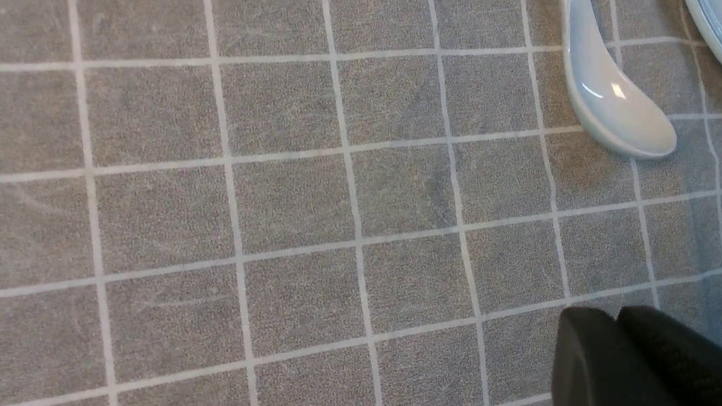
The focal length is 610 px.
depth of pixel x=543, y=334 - 0.275 meters.
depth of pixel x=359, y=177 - 0.256 meters.
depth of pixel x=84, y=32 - 0.229 meters.
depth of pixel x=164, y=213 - 0.230 meters.
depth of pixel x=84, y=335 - 0.217 meters.
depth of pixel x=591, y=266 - 0.287 meters.
